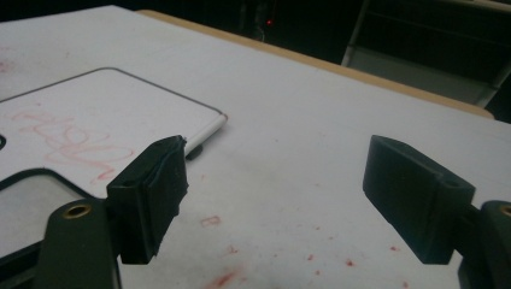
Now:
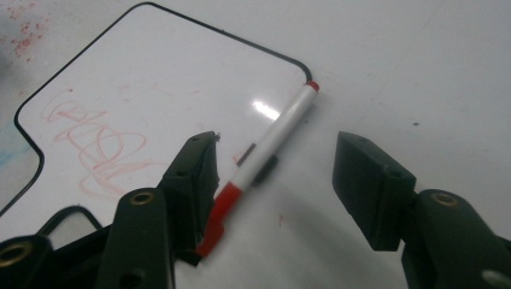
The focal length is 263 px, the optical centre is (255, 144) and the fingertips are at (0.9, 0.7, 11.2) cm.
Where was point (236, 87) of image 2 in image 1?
[176, 115]
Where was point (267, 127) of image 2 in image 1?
[195, 133]
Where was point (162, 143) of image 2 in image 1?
[123, 138]
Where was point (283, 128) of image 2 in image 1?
[206, 133]
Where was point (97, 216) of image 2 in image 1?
[62, 174]
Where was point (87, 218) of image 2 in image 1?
[49, 177]
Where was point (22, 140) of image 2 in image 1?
out of view
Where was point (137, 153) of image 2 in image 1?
[102, 142]
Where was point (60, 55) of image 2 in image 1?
[26, 85]
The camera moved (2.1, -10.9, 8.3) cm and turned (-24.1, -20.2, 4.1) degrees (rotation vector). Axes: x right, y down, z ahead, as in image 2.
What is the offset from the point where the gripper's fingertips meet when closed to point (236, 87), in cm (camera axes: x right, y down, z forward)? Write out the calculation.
Match in image 1: (176, 115)
Lens distortion: small
With the camera's turn undone = (176, 115) rotated by (24.1, 20.2, -4.1) degrees = (262, -4)
Shift in y = -4 - 87 = -91 px
Pixels from centre = -4 - 144 = -148 px
Depth = (focal length * move down - pixels from centre * move ahead) / shift = (263 * (-10.9) - (-148) * 8.3) / (-91) = (-2866.7 - (-1228.4)) / (-91) = -1638.3 / (-91) = 18.0 cm
Right of the camera = (x - centre x) * depth / focal length = (236 - 255) * 18.0 / 263 = -1.3 cm
Down from the camera = (y - centre y) * depth / focal length = (87 - 144) * 18.0 / 263 = -3.9 cm
From the fingertips = (right, down, depth) - fingertips = (-1.3, -3.9, 18.0) - (0.9, 0.7, 11.2) = (-2.2, -4.6, 6.8) cm
Between the fingers? no
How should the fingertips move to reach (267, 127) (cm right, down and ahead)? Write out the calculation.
Match in image 1: (195, 133)
Lens distortion: small
With the camera's turn undone = (195, 133) rotated by (24.1, 20.2, -4.1) degrees = (284, 15)
Shift in y = 15 - 127 = -112 px
Pixels from centre = 15 - 144 = -129 px
Depth = (focal length * move down - pixels from centre * move ahead) / shift = (263 * (-10.9) - (-129) * 8.3) / (-112) = (-2866.7 - (-1070.7)) / (-112) = -1796 / (-112) = 16.0 cm
Right of the camera = (x - centre x) * depth / focal length = (267 - 255) * 16.0 / 263 = 0.7 cm
Down from the camera = (y - centre y) * depth / focal length = (127 - 144) * 16.0 / 263 = -1.0 cm
From the fingertips = (right, down, depth) - fingertips = (0.7, -1.0, 16.0) - (0.9, 0.7, 11.2) = (-0.2, -1.7, 4.8) cm
Between the fingers? no
